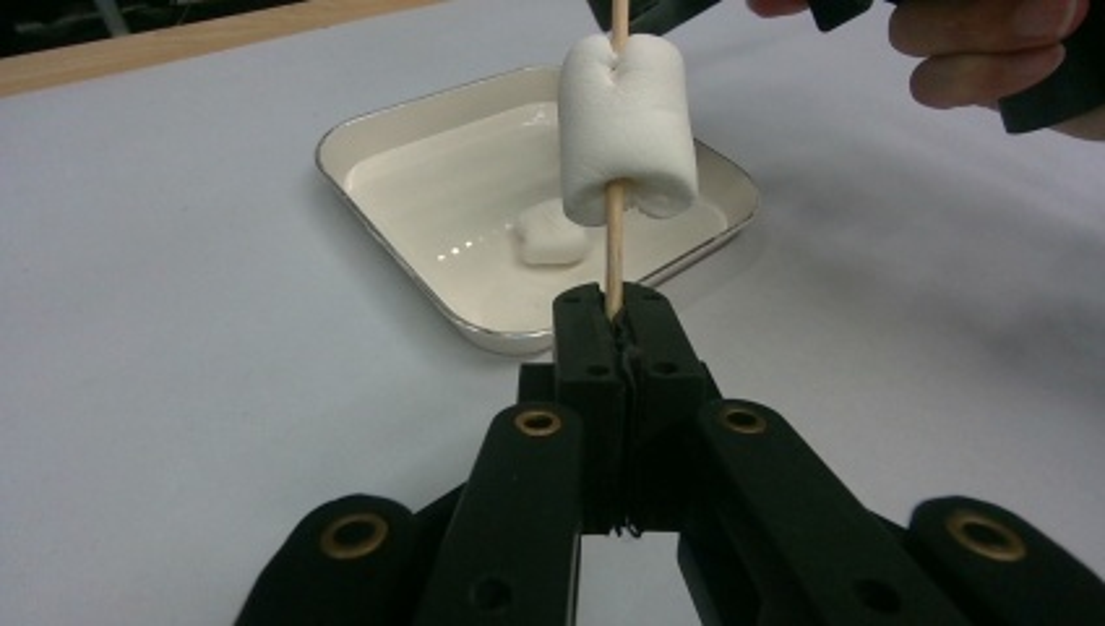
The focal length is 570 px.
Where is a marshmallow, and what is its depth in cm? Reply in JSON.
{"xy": [626, 139], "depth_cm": 11.5}
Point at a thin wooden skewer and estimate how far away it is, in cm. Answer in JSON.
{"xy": [616, 301], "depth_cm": 10.6}
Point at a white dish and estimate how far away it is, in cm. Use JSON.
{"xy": [439, 163], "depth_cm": 26.8}
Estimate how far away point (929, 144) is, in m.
0.31
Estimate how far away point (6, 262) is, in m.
0.21
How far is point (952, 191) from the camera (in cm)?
28.6
